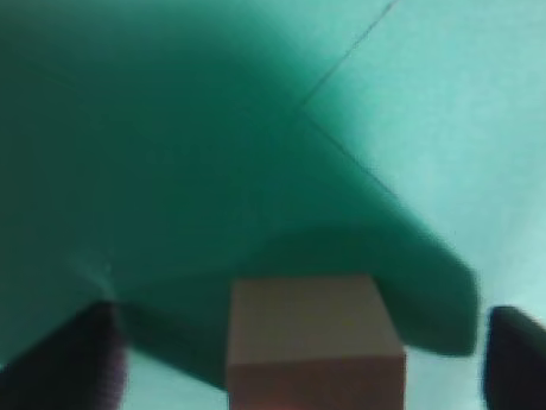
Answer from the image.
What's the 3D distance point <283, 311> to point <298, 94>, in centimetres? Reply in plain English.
The distance from point <283, 311> to point <298, 94> is 4.2 centimetres.

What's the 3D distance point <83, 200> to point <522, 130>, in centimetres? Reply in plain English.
The distance from point <83, 200> to point <522, 130> is 9.0 centimetres.

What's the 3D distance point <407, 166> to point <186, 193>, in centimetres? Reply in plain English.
The distance from point <407, 166> to point <186, 193> is 4.6 centimetres.

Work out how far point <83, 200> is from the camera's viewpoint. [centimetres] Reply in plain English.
The photo places point <83, 200> at a depth of 12.0 centimetres.

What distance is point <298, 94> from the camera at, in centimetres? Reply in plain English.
The scene depth at point <298, 94> is 11.4 centimetres.

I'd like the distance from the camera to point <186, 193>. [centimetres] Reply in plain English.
The distance between the lens and point <186, 193> is 12.0 centimetres.

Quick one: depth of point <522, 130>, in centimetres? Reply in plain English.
The photo places point <522, 130> at a depth of 11.6 centimetres.

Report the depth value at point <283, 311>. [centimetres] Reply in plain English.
The photo places point <283, 311> at a depth of 11.1 centimetres.

